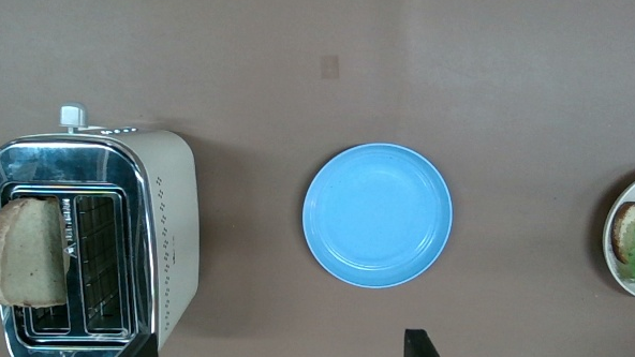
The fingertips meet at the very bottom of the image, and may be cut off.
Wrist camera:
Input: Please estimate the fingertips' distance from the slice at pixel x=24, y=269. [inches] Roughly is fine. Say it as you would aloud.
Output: thirteen inches
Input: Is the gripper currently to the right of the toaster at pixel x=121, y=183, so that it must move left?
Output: yes
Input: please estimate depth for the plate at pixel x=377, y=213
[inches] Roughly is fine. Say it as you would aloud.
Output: twenty-two inches
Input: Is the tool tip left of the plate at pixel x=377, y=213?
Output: yes
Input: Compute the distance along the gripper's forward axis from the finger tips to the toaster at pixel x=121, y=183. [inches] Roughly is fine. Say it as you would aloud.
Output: nine inches
